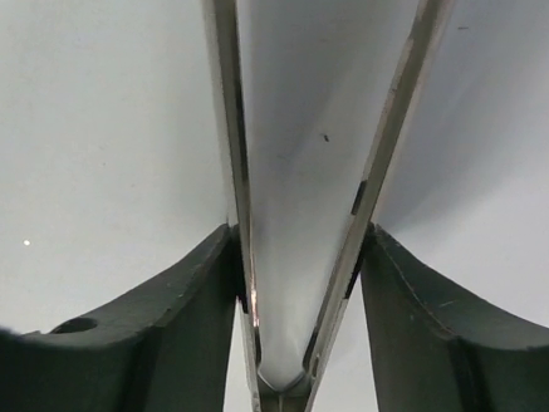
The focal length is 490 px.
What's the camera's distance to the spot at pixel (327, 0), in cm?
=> It's roughly 11 centimetres from the lens.
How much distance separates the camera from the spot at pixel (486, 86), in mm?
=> 119 millimetres from the camera.
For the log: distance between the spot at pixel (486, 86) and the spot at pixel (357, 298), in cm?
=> Approximately 8 centimetres.
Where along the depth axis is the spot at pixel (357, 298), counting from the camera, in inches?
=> Approximately 7 inches.
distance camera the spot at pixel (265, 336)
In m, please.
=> 0.18 metres, roughly.
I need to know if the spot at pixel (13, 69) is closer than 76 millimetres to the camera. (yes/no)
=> No
